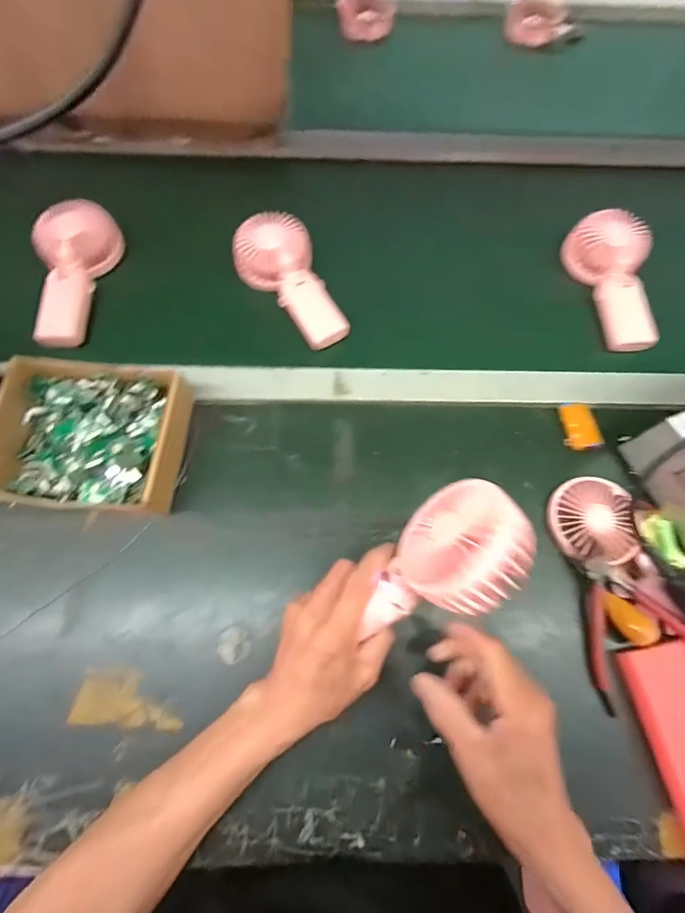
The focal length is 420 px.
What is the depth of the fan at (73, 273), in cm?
49.8
